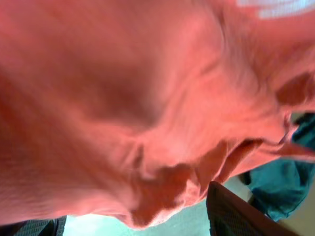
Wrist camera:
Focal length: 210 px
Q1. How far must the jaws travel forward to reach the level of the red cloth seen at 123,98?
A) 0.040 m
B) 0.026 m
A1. B) 0.026 m

